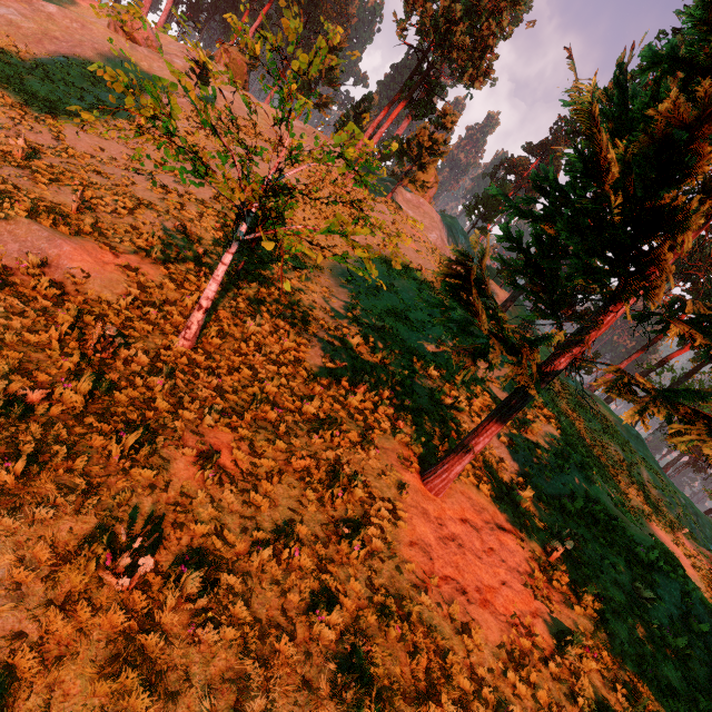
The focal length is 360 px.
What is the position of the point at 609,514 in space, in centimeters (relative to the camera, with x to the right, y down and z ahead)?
(840, 526, 1181)

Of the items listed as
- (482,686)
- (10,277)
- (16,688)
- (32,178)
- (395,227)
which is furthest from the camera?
(395,227)

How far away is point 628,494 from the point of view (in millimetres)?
22531

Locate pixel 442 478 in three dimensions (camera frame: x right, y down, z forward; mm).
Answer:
(2083, 2970, 8602)

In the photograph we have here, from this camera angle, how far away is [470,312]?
237 inches

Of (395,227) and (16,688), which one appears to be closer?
(16,688)

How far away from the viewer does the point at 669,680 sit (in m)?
7.65

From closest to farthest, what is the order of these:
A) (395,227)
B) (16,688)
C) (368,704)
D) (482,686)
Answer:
(16,688), (368,704), (482,686), (395,227)

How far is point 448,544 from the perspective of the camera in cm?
764

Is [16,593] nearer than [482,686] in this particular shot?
Yes

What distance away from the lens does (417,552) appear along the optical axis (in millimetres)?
6992

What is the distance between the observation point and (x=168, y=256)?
1187 centimetres

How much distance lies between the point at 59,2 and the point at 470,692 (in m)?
78.3

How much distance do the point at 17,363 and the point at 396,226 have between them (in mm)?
27237

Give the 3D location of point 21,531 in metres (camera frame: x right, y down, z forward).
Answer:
(-3.96, 2.07, 4.21)

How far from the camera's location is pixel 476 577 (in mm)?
7262

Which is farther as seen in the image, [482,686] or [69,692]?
[482,686]

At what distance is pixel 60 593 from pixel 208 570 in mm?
1606

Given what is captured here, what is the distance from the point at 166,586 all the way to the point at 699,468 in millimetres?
91290

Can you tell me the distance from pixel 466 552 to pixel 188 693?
5.71 m

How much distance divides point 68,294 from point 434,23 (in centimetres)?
3415

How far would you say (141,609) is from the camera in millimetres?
4402

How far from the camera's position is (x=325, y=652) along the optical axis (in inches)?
190
